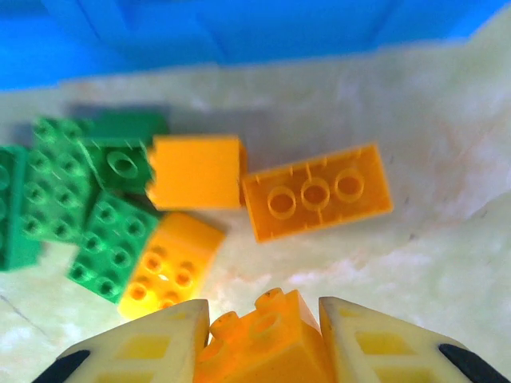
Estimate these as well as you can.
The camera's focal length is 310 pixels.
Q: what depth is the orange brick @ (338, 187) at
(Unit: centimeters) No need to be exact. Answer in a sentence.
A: In this image, the depth of the orange brick @ (338, 187) is roughly 15 cm.
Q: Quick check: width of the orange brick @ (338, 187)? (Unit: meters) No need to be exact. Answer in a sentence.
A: The width of the orange brick @ (338, 187) is 0.03 m.
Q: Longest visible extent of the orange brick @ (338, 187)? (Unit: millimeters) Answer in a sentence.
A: Measured end to end, the orange brick @ (338, 187) is approximately 64 mm.
